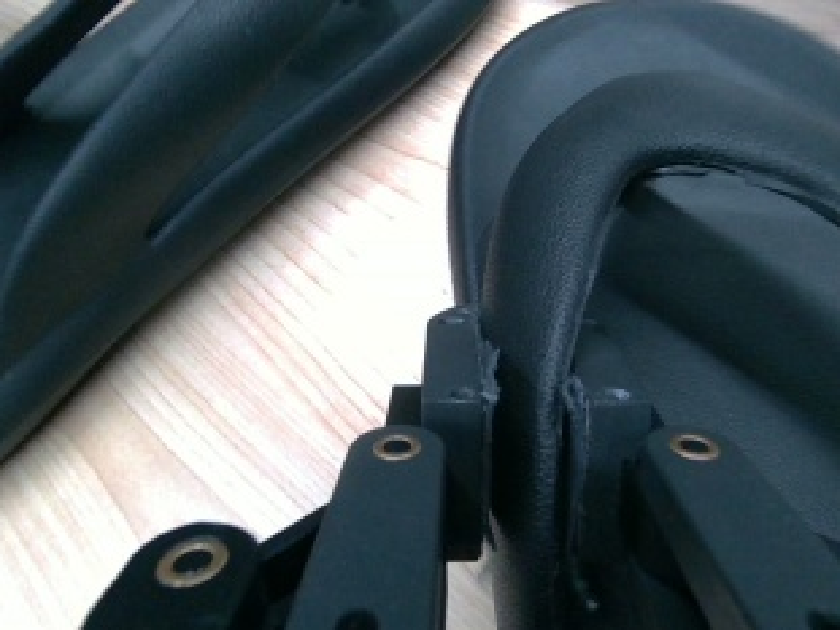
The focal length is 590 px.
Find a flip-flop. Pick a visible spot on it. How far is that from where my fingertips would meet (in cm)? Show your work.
Where the fingertips would meet: pixel (509, 368), depth ≈ 11.2 cm
Flip-flop: pixel (128, 131), depth ≈ 14.4 cm
Forward = object depth − fingertip depth = 14.4 − 11.2 = 3.2 cm
Right of the fingertips ≈ -9.1 cm
Down from the fingertips ≈ -5.6 cm
Straight-line distance = √(forward² + right² + down²) = √(3.2² + (-9.1)² + (-5.6)²) = 11.2 cm
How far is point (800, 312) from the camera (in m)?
0.114
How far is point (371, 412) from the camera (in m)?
0.156
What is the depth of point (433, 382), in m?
0.081
